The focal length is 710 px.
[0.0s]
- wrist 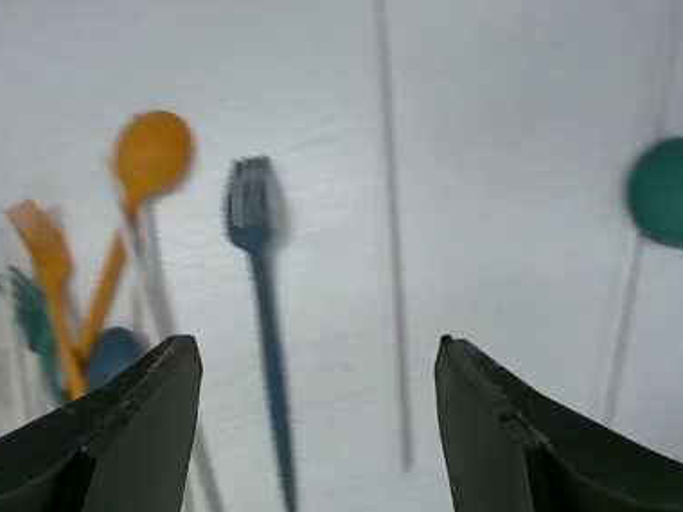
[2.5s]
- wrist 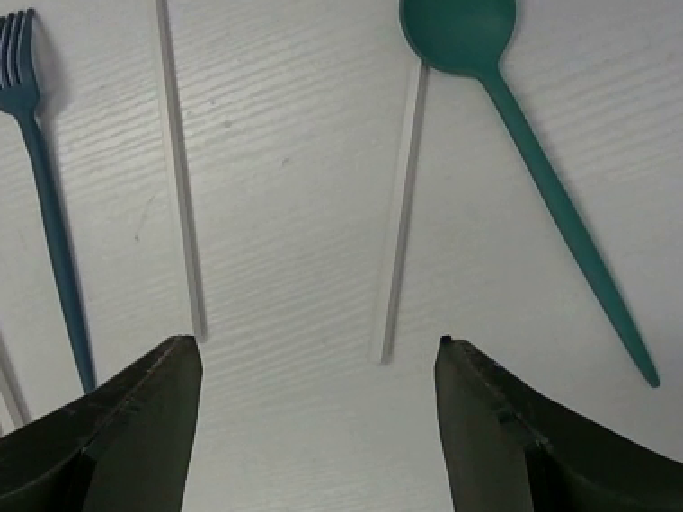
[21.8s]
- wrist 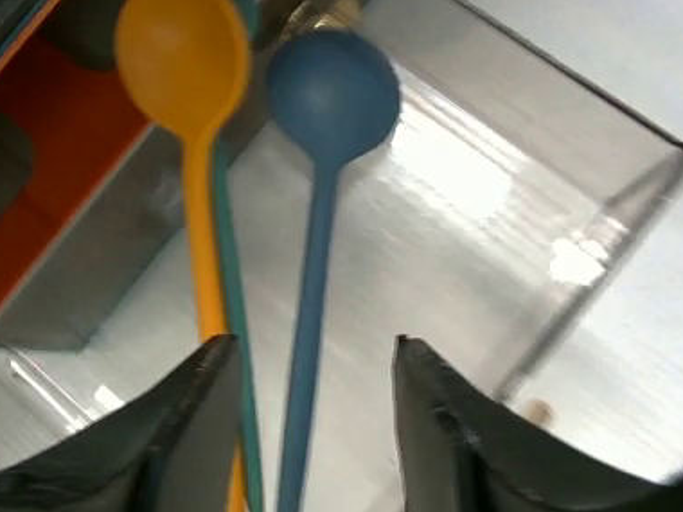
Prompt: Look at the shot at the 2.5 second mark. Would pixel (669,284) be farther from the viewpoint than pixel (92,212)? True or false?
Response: false

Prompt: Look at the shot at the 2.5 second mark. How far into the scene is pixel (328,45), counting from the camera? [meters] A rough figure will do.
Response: about 0.28 meters

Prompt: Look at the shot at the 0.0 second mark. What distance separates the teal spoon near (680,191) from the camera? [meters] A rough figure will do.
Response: about 0.29 meters

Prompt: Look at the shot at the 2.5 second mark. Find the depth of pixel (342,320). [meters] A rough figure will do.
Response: about 0.29 meters

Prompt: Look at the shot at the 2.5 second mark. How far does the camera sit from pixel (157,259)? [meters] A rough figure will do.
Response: about 0.30 meters

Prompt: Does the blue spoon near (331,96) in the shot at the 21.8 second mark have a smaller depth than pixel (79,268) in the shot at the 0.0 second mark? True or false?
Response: true

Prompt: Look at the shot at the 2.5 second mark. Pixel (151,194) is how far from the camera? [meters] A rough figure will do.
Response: about 0.30 meters

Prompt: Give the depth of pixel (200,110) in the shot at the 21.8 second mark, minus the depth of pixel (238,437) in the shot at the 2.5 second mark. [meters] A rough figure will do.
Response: -0.10 meters

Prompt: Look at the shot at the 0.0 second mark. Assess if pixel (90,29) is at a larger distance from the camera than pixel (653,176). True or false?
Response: true

